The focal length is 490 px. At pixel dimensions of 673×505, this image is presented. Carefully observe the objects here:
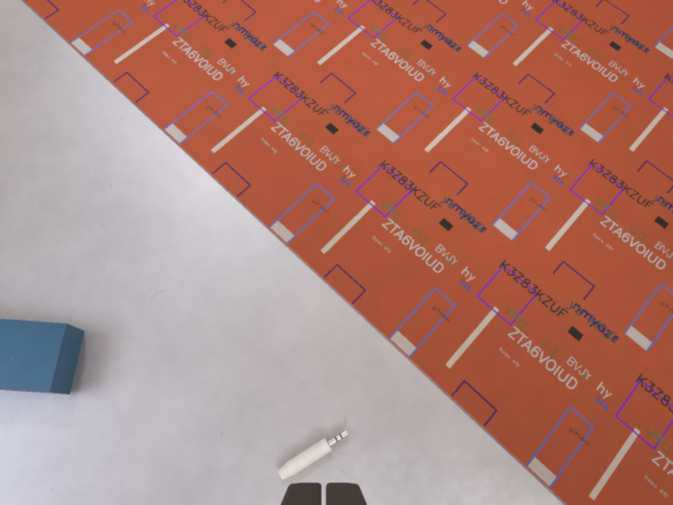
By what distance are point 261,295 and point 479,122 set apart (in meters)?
1.007

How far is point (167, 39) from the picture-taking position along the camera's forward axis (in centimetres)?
124.2

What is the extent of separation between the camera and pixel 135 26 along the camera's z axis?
1251 millimetres

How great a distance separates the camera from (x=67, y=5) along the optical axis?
49.79 inches

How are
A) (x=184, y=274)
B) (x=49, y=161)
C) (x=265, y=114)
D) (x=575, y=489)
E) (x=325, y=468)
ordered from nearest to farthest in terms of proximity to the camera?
(x=325, y=468) < (x=184, y=274) < (x=49, y=161) < (x=575, y=489) < (x=265, y=114)

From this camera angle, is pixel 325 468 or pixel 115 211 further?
pixel 115 211

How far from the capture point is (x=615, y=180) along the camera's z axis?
1.162 metres

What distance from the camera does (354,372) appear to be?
328 millimetres

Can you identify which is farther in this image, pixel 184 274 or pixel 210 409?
pixel 184 274

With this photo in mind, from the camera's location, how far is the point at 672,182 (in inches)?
45.93

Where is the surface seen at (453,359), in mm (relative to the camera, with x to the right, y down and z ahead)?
(240, 219, 1009)

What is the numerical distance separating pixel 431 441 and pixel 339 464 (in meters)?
0.060

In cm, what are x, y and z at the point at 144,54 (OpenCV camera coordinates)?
(-47.6, -49.0, 122.4)

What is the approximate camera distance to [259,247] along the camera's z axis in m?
0.354

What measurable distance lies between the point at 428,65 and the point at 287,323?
42.63 inches

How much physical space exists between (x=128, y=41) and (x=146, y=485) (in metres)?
1.218

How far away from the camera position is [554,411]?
0.984 meters

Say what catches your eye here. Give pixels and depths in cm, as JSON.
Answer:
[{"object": "plug", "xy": [309, 455], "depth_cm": 30.2}]
